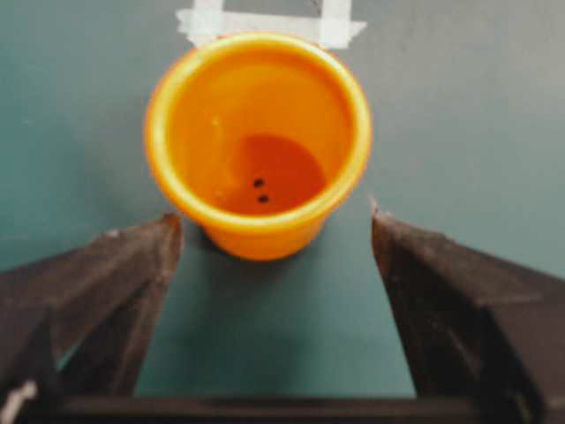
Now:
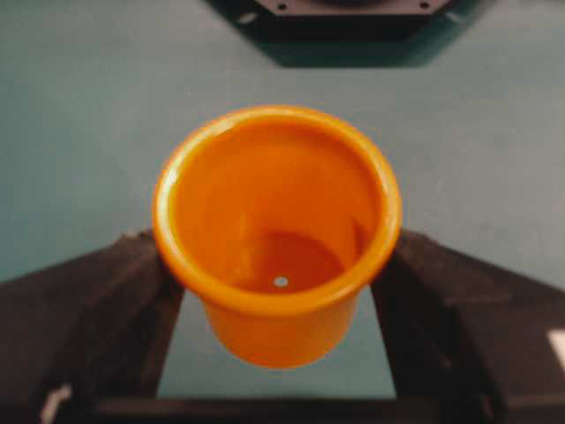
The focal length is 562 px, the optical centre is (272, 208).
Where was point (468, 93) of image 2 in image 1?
out of view
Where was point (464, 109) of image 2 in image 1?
out of view
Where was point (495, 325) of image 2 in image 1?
on the gripper
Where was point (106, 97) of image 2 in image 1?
out of view
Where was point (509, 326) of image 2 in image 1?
on the gripper
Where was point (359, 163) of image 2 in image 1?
moved
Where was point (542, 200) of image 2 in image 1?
out of view
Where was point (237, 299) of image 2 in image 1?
moved
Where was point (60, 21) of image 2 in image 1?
out of view
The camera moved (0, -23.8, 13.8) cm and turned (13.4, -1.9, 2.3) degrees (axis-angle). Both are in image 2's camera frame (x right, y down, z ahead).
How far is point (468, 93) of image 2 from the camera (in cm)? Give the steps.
In image 1: out of view, so can't triangulate
Depth by eye ≈ 24.0 cm
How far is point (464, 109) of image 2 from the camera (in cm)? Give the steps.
In image 1: out of view, so can't triangulate
Depth by eye ≈ 23.7 cm
